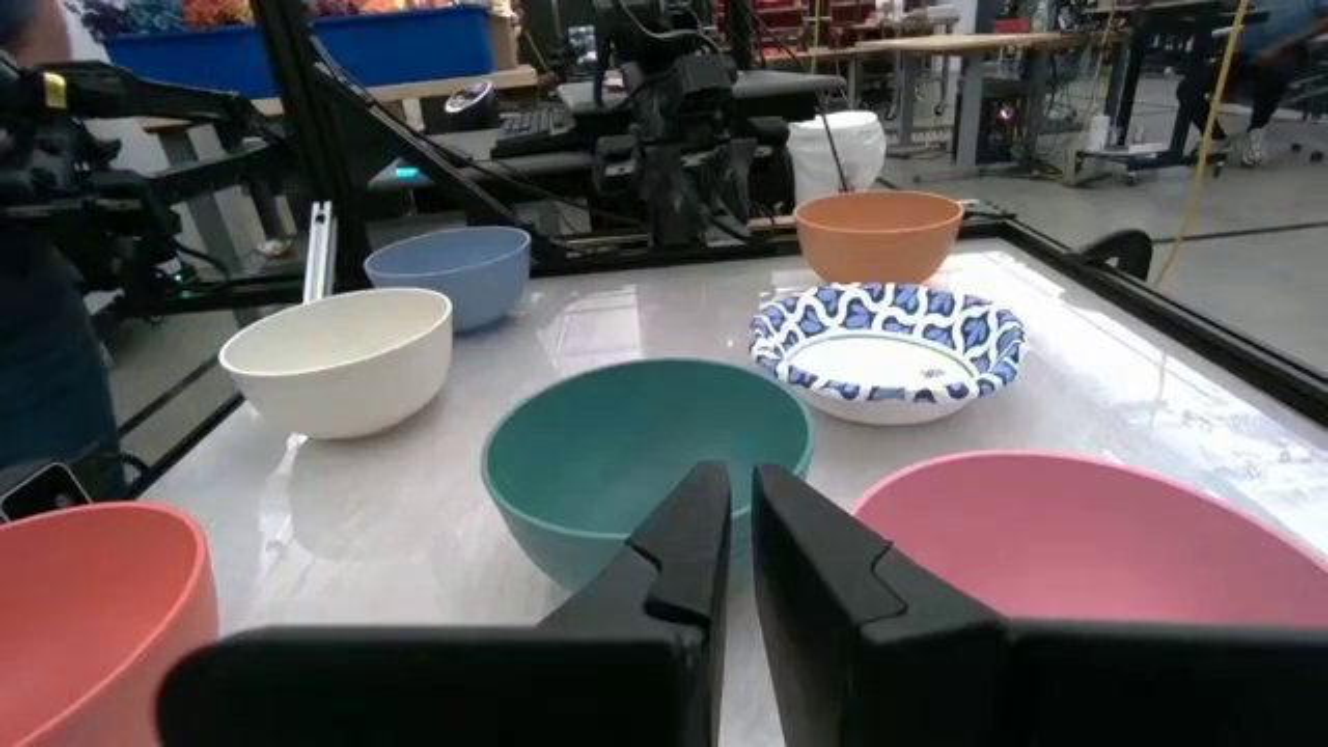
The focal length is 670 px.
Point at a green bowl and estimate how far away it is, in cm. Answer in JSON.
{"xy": [596, 445], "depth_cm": 35.9}
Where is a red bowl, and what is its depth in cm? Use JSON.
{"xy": [108, 598], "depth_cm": 27.2}
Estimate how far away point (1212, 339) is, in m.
0.485
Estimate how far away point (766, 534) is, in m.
0.091
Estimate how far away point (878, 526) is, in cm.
26.3
